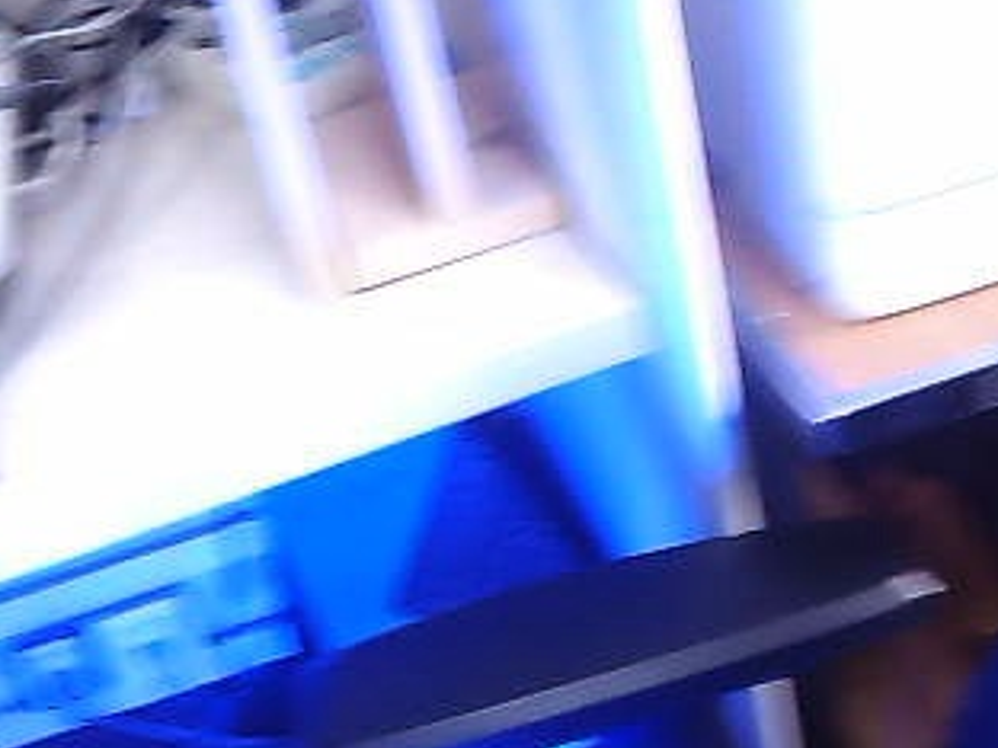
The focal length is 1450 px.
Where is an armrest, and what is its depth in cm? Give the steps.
Position in the image: (551, 660)
Edges: (302, 734), (908, 558)
Apparent size = sqrt((908 - 302)^2 + (734 - 558)^2) = 631 px
True size: about 25.5 cm
Distance = focal length * true size / apparent size = 1450 * 25.5 / 631 = 58.6 cm
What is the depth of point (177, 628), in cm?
145.4
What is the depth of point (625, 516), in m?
0.815
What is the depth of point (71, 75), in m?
0.955
